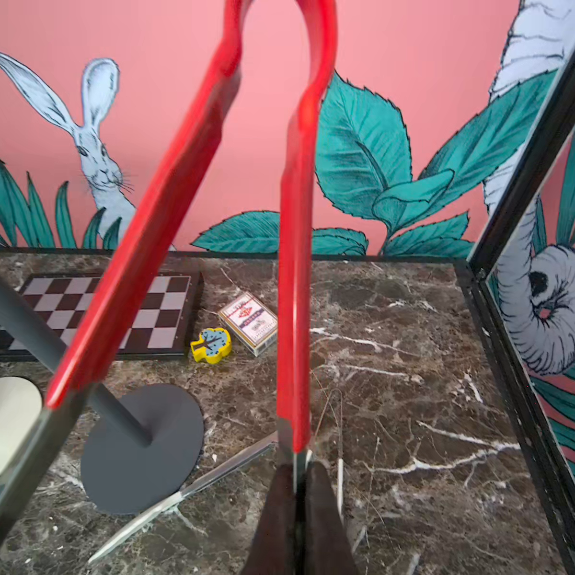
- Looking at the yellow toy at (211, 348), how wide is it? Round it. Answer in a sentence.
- From the image, the width of the yellow toy at (211, 348) is estimated at 6 centimetres.
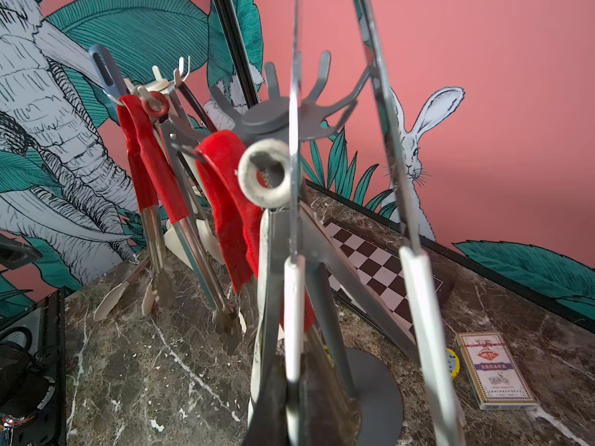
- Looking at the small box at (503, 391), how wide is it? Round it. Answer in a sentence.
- From the image, the width of the small box at (503, 391) is estimated at 6 centimetres.
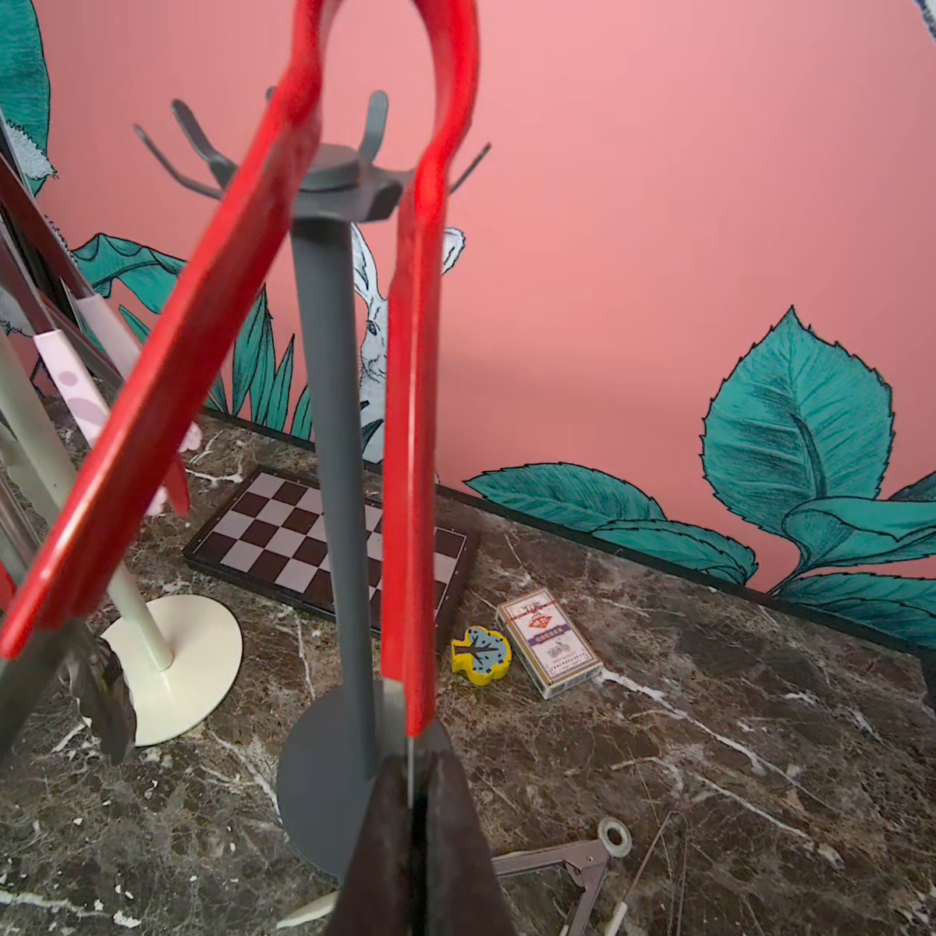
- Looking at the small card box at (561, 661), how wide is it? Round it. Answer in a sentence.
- From the image, the width of the small card box at (561, 661) is estimated at 6 centimetres.
